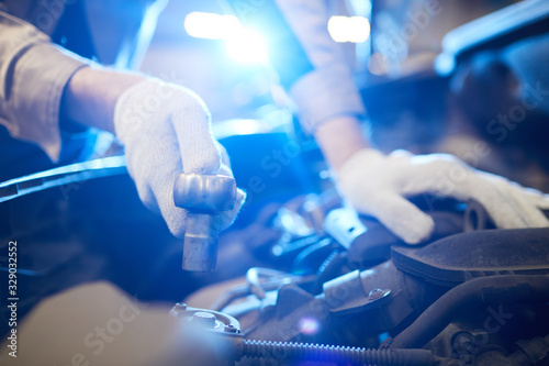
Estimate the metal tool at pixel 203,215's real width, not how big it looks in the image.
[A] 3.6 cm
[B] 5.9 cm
A
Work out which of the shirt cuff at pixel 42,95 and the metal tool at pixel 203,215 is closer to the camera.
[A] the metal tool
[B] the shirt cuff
A
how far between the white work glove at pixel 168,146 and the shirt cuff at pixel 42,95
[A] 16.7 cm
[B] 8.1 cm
A
